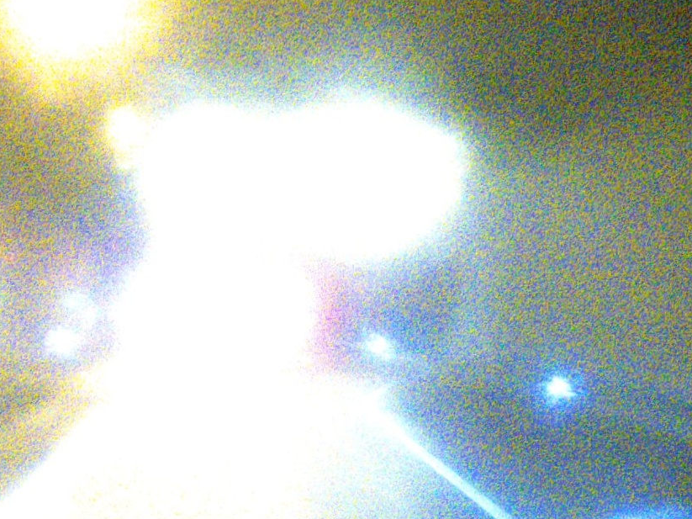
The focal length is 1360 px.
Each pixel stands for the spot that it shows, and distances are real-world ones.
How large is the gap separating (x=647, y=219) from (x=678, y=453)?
9.39m

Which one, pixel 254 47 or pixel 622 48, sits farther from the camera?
pixel 254 47

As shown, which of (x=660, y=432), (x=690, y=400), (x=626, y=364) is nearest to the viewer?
(x=660, y=432)

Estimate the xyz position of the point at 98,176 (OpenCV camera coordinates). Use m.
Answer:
(-6.86, -2.20, 37.43)

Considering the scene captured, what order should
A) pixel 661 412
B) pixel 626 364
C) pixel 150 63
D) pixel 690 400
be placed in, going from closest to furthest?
pixel 661 412
pixel 690 400
pixel 626 364
pixel 150 63

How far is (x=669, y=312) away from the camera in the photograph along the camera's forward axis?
22.0 meters

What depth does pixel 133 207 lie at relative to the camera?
37.5m

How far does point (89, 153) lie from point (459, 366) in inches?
463

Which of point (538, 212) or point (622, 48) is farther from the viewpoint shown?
point (538, 212)

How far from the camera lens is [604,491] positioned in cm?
1167

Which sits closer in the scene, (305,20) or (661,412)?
(661,412)

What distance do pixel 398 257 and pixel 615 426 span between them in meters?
20.6

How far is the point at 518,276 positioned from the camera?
3798cm

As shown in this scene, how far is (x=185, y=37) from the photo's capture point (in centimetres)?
3743

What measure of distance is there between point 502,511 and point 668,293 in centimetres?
1309

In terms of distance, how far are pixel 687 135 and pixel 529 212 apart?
1778 cm

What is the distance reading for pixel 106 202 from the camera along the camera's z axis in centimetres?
3739

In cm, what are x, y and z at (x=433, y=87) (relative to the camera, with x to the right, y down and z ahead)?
(241, -455, 3802)

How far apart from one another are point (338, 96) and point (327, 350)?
22.2 ft

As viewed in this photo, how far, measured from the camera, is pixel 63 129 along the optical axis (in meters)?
37.3

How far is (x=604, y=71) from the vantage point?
21.0m

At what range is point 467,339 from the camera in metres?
38.1

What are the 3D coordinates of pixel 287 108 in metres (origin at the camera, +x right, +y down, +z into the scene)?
(-1.61, -3.99, 37.91)
